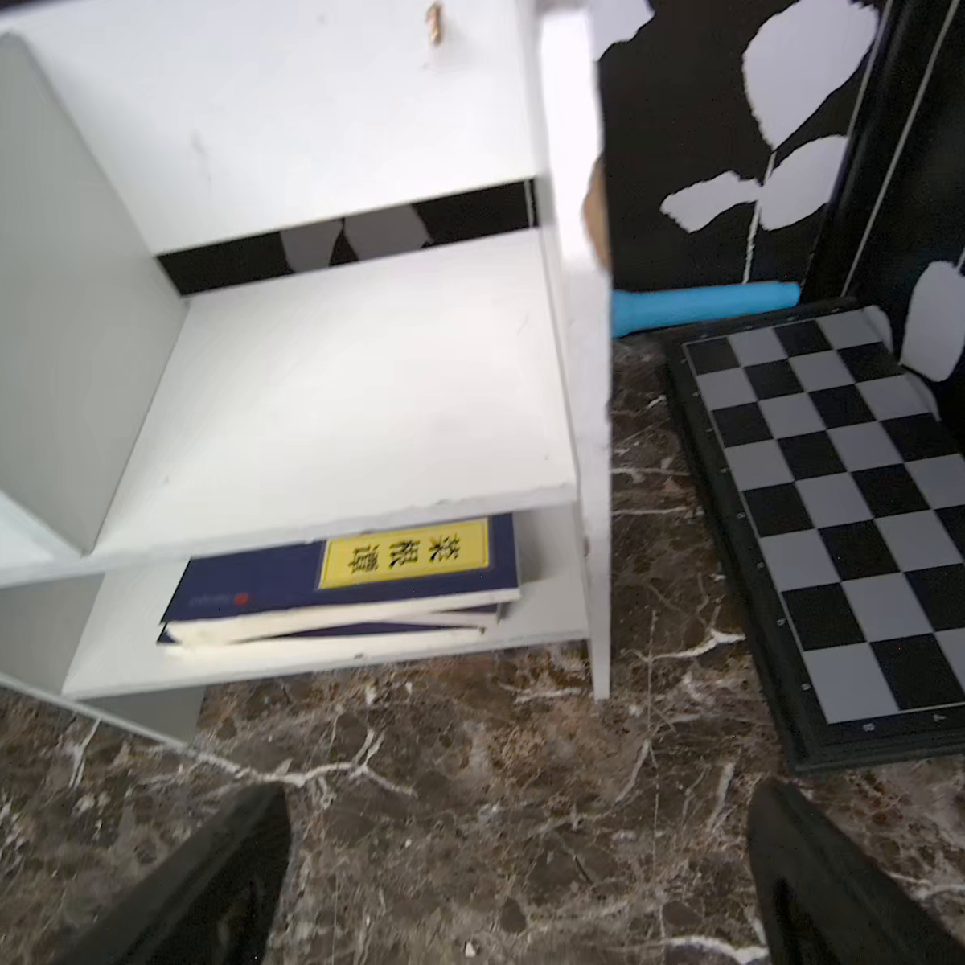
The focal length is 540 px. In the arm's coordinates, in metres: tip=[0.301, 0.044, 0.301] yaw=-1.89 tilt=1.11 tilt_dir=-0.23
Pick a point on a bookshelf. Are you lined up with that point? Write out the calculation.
Bookshelf: pixel (26, 427)
Where the gripper would land if lowered straight down: (595, 891)
Offset right in the picture: about -0.168 m
Offset up in the picture: about 0.109 m
Picture right, in the arm's axes = (cos(yaw), sin(yaw)) = (cos(-1.89), sin(-1.89)) = (-0.314, -0.949)
Picture up, in the arm's axes = (-sin(yaw), cos(yaw)) = (0.949, -0.314)
Move = offset right * picture right + offset up * picture up = -0.168 * (-0.314, -0.949) + 0.109 * (0.949, -0.314) = (0.156, 0.125) m
Goal = tip + move = (0.301, 0.044) + (0.156, 0.125) = (0.457, 0.169) m
Length of the move = sqrt(0.156^2 + 0.125^2) = 0.200 m
Lined up (within 0.02 m)? 0.200 >= 0.02, so no
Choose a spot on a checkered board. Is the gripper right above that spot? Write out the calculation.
Checkered board: pixel (921, 648)
Where the gripper would land if lowered straight down: (595, 891)
Offset right in the picture: about 0.210 m
Offset up in the picture: about 0.116 m
Picture right, in the arm's axes = (cos(yaw), sin(yaw)) = (cos(-1.89), sin(-1.89)) = (-0.314, -0.949)
Picture up, in the arm's axes = (-sin(yaw), cos(yaw)) = (0.949, -0.314)
Move = offset right * picture right + offset up * picture up = 0.210 * (-0.314, -0.949) + 0.116 * (0.949, -0.314) = (0.044, -0.236) m
Goal = tip + move = (0.301, 0.044) + (0.044, -0.236) = (0.345, -0.192) m
Length of the move = sqrt(0.044^2 + (-0.236)^2) = 0.240 m
Lined up (within 0.02 m)? 0.240 >= 0.02, so no
